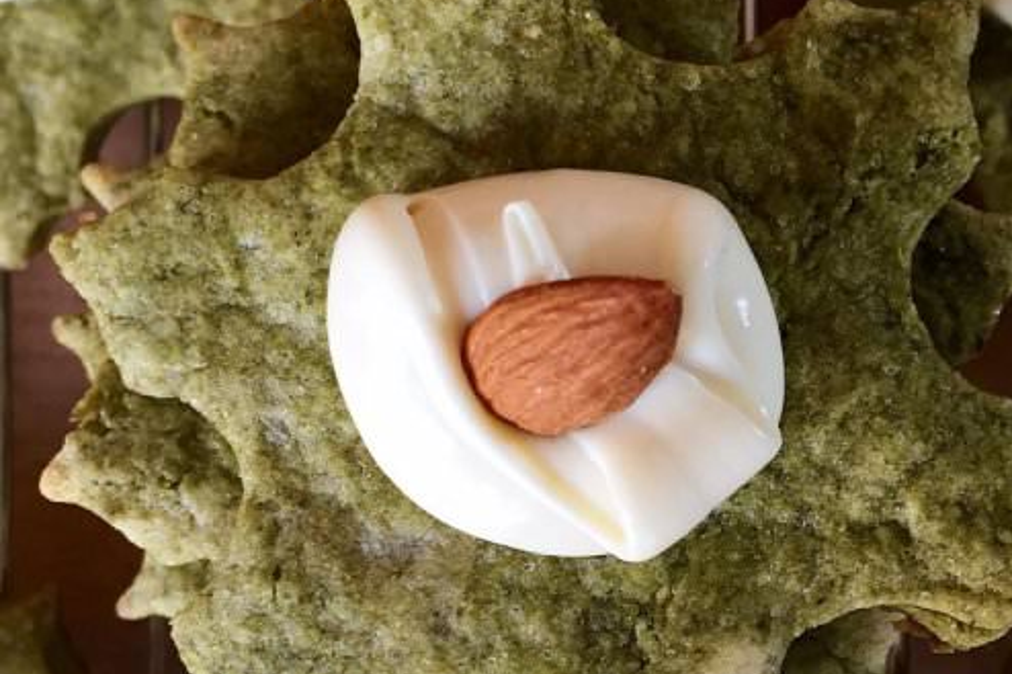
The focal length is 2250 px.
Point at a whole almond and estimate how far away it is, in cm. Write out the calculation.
Position in the image: (570, 351)
Opposite edges: (472, 382), (679, 314)
Size in pixels = √((679 − 472)² + (382 − 314)²) = 218 px
Real size ≈ 2.2 cm
Distance = focal length × real size / size in pixels = 2250 × 2.2 / 218 = 22.7 cm
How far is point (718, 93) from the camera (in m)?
0.252
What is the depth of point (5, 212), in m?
0.296
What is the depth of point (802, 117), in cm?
25.3
